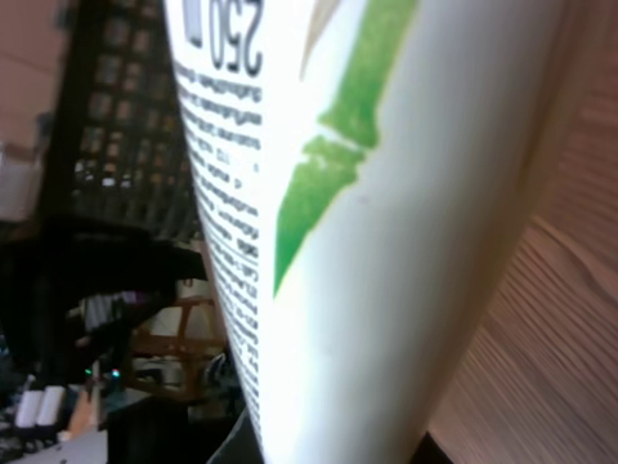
Prompt: Please tell me the depth of pixel (509, 349) as seen from the camera.
Response: ~265 mm

Prompt: How far off is pixel (367, 374) from whoever took this picture?
Response: ~64 mm

Prompt: depth of pixel (550, 321)
Response: ~246 mm

